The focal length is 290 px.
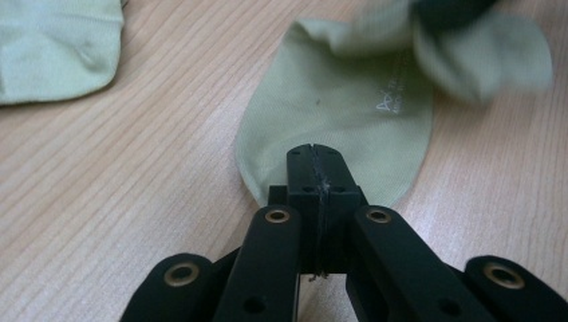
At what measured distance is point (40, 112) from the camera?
0.127 m

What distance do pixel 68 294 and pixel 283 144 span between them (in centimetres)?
8.6

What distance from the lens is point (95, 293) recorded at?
94mm

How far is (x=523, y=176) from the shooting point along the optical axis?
120mm

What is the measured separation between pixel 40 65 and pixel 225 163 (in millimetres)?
99

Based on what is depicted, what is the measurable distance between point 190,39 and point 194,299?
0.452 ft

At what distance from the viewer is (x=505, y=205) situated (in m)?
0.113

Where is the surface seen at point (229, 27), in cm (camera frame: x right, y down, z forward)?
(-3.0, -7.2, 15.7)

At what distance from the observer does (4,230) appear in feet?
0.336

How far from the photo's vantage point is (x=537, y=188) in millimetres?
117

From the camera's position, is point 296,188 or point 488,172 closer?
point 296,188

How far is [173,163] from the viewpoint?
11.7 centimetres

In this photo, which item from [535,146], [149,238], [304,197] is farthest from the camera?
[535,146]

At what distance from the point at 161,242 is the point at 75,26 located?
0.116 m

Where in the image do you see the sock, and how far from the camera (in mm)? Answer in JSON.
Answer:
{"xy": [335, 106], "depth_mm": 119}

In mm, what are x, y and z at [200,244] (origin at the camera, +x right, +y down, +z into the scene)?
(-29, 29, 102)

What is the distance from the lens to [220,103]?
0.132m
